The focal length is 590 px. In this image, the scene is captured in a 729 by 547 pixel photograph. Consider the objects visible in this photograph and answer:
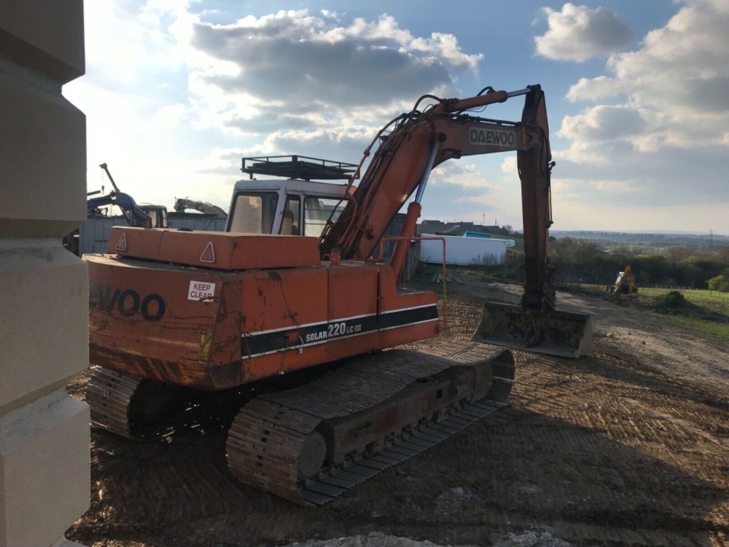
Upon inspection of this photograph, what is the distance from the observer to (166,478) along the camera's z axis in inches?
201

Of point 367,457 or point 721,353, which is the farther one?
point 721,353

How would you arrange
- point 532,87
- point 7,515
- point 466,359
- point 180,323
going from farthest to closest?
point 532,87, point 466,359, point 180,323, point 7,515

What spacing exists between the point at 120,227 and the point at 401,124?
3.49m

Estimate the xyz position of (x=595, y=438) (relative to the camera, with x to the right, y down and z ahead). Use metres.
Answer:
(2.59, 1.84, 6.66)

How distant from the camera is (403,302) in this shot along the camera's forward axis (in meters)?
6.42

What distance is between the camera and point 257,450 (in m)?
4.73

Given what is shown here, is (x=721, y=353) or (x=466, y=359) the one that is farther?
(x=721, y=353)

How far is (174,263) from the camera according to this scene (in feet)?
16.1

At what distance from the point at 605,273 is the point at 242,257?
117 ft

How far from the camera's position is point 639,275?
1441 inches

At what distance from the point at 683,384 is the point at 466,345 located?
4267 mm

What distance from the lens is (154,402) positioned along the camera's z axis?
5996 mm

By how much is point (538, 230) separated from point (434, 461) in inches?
204

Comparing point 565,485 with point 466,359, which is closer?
point 565,485

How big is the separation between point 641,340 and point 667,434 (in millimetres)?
7090

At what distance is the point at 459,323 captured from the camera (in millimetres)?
14070

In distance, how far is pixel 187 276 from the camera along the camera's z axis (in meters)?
4.46

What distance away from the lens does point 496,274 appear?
28703 millimetres

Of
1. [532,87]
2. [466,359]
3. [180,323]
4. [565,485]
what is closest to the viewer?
[180,323]

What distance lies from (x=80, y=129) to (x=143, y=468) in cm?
460

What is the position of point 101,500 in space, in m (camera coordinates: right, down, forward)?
(-2.08, 1.79, 4.69)

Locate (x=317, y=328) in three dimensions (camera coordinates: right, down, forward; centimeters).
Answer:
(-41, 48, 523)
